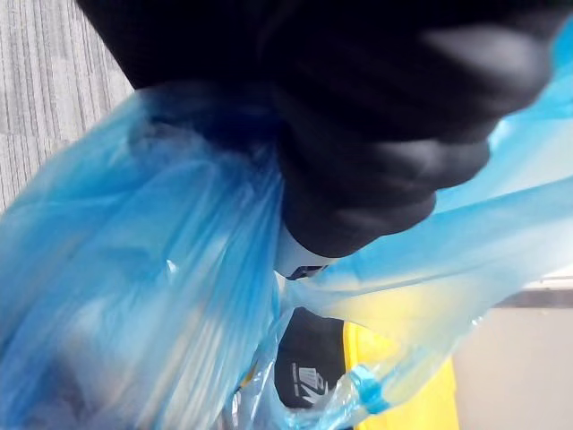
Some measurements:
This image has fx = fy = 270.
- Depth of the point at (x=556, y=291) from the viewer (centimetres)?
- 51.1 cm
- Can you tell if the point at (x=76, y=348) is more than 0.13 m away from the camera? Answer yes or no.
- no
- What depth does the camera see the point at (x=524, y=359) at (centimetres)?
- 53.8 cm
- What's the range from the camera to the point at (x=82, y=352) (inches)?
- 3.0 in
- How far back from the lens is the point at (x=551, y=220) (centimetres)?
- 16.0 cm
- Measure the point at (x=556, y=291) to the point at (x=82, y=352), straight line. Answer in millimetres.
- 712 mm
